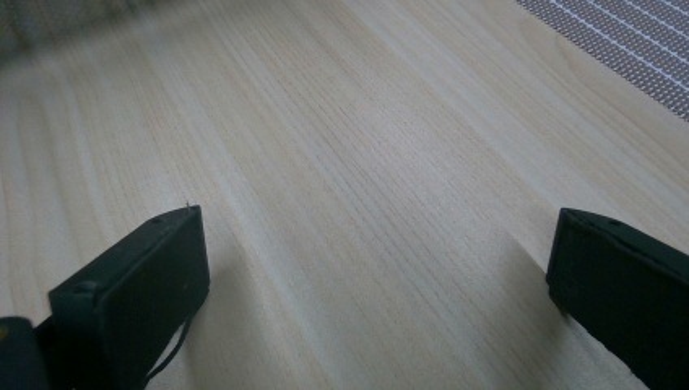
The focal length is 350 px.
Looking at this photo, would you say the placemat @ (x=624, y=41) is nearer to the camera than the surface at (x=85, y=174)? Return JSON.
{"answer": false}
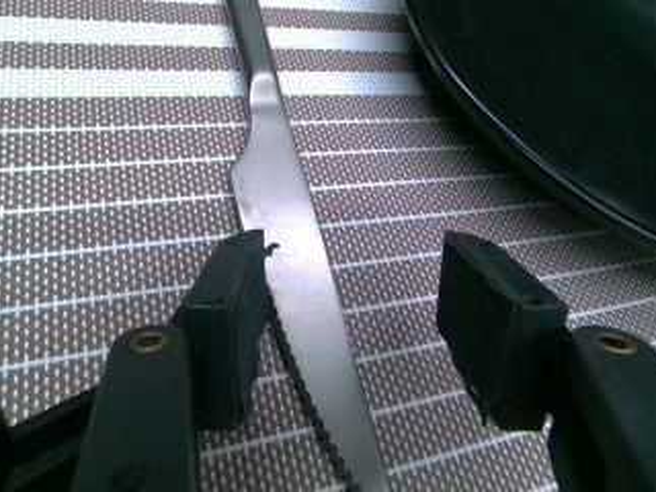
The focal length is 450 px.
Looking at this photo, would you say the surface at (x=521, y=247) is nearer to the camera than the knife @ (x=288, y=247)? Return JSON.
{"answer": false}
